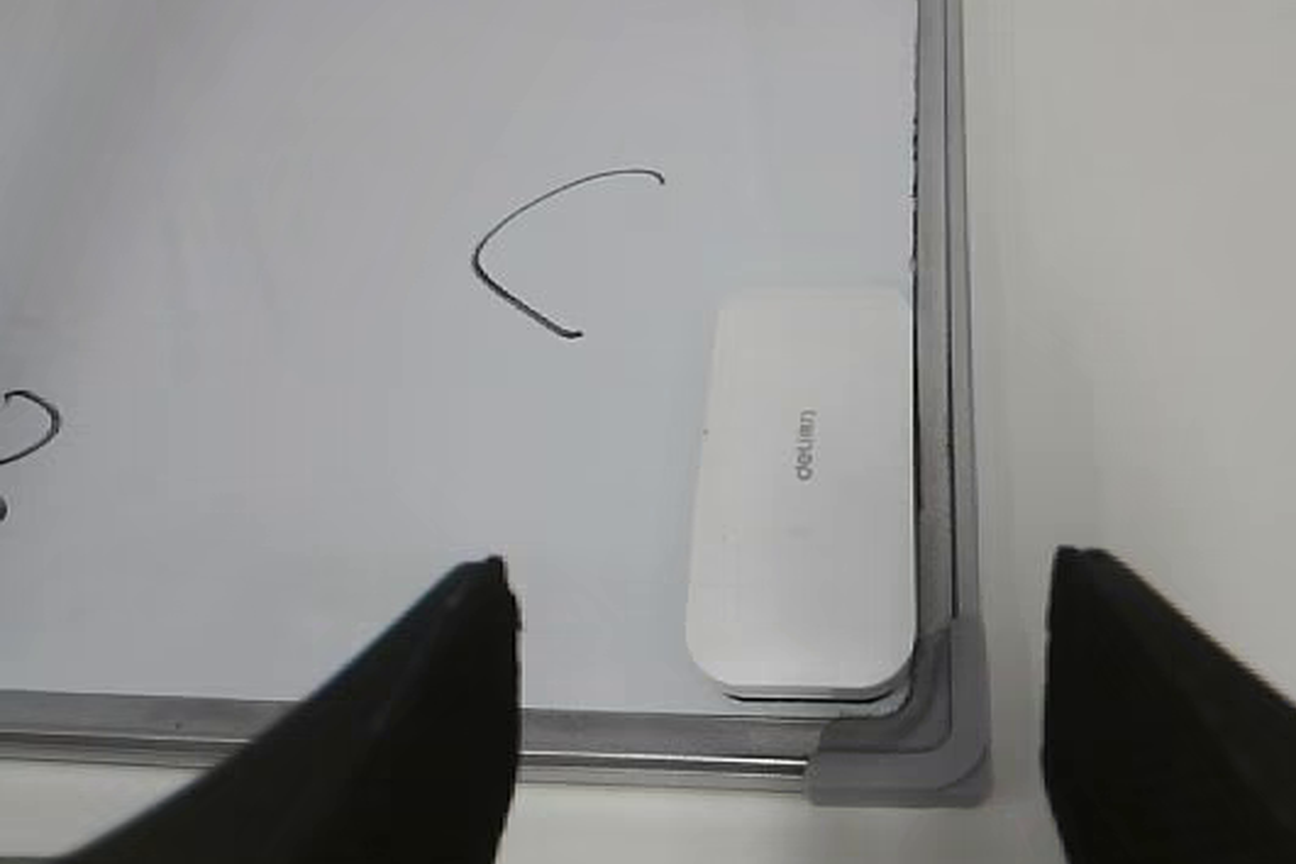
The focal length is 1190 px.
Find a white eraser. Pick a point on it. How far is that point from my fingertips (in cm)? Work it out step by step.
Where the fingertips would meet: at (774, 634), depth ≈ 12.1 cm
White eraser: at (806, 501), depth ≈ 35.8 cm
Ahead = object depth − fingertip depth = 35.8 − 12.1 = 23.7 cm
Right of the fingertips ≈ 0.7 cm
Down from the fingertips ≈ 1.0 cm
Total distance = √(ahead² + right² + down²) = √(23.7² + 0.7² + 1.0²) = 23.7 cm
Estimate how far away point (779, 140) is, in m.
0.446
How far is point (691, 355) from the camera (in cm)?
39.7
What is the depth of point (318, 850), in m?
0.071
